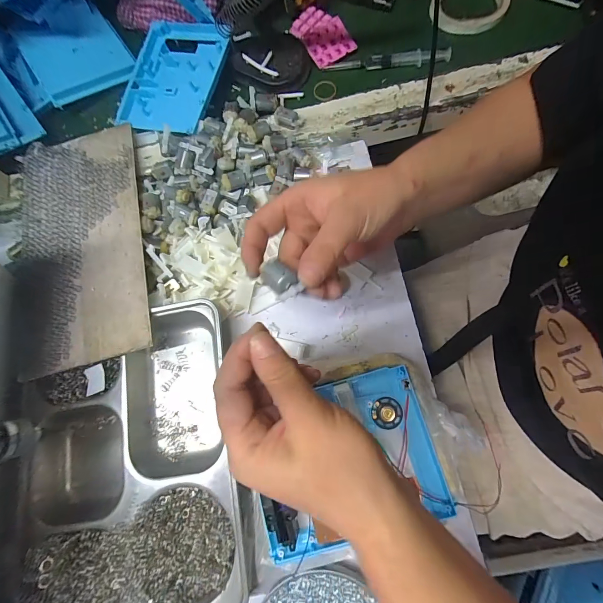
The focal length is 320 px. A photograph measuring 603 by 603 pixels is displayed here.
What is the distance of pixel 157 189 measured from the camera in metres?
0.408

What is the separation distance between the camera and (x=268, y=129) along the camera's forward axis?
1.290 ft

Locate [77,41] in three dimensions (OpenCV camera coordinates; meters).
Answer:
(-0.315, -0.365, 0.453)

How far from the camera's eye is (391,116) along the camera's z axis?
0.405 metres

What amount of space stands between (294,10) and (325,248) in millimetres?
459

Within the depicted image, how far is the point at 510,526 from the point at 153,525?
1.269ft

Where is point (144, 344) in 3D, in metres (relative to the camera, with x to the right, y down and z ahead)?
(-0.160, 0.043, 0.329)

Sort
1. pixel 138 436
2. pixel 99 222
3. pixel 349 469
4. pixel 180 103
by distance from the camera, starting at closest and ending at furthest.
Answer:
pixel 349 469 < pixel 138 436 < pixel 99 222 < pixel 180 103

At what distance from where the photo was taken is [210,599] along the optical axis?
27.9 centimetres

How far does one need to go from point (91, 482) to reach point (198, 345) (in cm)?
17.7

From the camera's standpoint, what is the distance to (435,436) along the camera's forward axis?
29.3 centimetres

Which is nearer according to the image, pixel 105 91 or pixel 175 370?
pixel 175 370

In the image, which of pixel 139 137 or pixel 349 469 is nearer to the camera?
pixel 349 469

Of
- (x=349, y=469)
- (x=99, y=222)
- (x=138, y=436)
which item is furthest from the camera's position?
(x=99, y=222)

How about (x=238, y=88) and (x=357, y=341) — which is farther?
(x=238, y=88)

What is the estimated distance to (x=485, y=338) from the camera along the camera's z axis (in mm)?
359

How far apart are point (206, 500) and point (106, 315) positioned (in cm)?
21.3

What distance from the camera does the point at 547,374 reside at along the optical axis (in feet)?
0.780

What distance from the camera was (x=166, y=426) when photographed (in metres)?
0.346

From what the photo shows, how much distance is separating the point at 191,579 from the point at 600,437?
0.335 meters

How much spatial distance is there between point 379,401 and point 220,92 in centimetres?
44.0

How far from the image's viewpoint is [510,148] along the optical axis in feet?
0.932

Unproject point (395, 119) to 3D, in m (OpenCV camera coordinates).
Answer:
(0.120, -0.231, 0.410)
